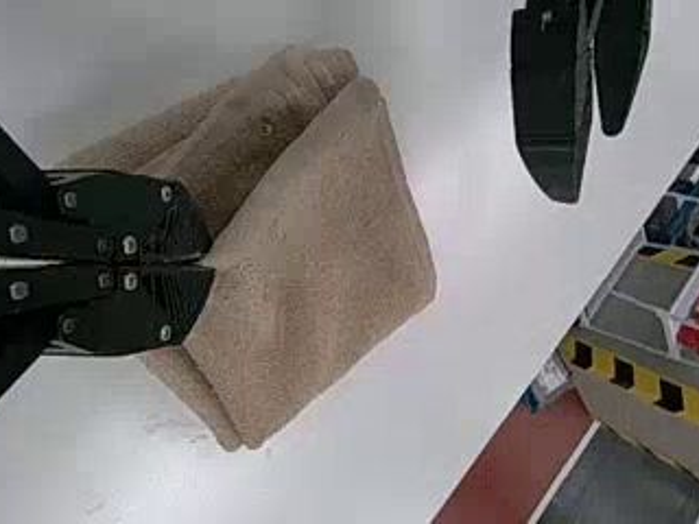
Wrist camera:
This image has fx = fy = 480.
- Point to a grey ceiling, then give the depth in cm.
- This image doesn't seem to have a grey ceiling in it.
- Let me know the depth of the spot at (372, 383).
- Estimated at 41 centimeters.
